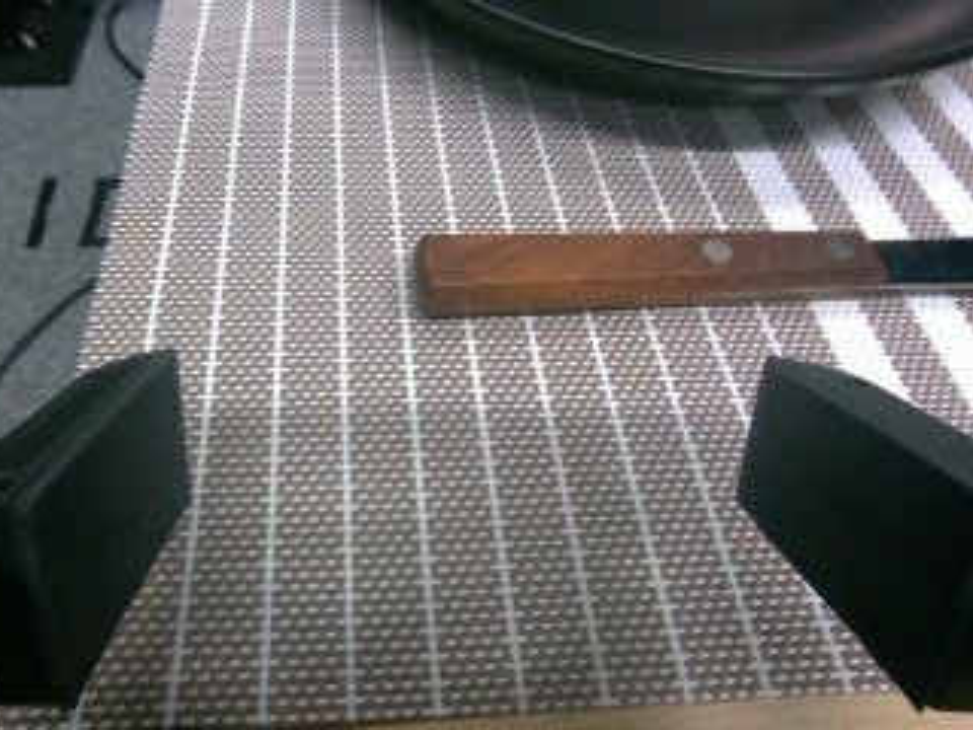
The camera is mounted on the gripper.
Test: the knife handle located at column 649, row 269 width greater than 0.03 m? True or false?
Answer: false
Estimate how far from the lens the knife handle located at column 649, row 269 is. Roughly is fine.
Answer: 14 cm or so.
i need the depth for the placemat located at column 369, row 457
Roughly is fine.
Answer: 12 cm or so.
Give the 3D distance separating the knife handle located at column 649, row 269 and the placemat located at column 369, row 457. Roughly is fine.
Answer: Roughly 7 cm in a straight line.
